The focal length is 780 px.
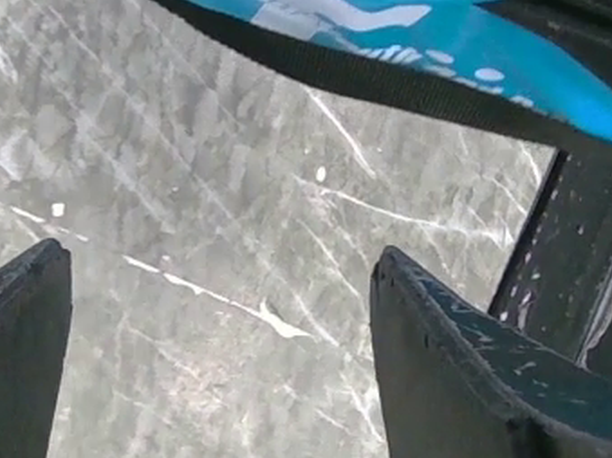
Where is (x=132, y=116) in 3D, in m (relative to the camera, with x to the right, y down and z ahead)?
(-0.090, -0.058, 0.395)

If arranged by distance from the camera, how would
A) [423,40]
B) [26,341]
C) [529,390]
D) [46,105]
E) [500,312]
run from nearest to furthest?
[529,390] < [26,341] < [423,40] < [46,105] < [500,312]

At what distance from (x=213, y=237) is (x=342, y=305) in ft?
0.280

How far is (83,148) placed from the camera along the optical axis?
0.388 m

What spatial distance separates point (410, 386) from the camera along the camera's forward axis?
11.7 centimetres

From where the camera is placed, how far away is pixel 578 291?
504mm

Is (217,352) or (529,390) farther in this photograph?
(217,352)

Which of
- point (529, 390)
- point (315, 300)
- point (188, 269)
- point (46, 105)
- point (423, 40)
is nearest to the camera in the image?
point (529, 390)

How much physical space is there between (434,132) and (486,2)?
0.701 ft

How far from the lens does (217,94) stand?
0.409 m

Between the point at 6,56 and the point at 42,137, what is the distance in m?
0.044

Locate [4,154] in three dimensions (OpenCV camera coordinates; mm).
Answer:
(-149, -37, 375)

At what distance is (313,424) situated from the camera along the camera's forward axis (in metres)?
0.451

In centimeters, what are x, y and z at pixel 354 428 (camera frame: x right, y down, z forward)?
(2.7, 11.4, 46.1)

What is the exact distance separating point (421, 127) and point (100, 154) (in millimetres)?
184

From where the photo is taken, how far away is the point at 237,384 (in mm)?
432

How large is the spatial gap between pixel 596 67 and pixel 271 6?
0.346 ft

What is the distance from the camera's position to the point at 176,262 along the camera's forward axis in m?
0.412

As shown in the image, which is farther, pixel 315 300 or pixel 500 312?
pixel 500 312

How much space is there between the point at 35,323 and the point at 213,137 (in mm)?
298

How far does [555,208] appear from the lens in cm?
49.1

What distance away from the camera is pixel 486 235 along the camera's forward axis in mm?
477
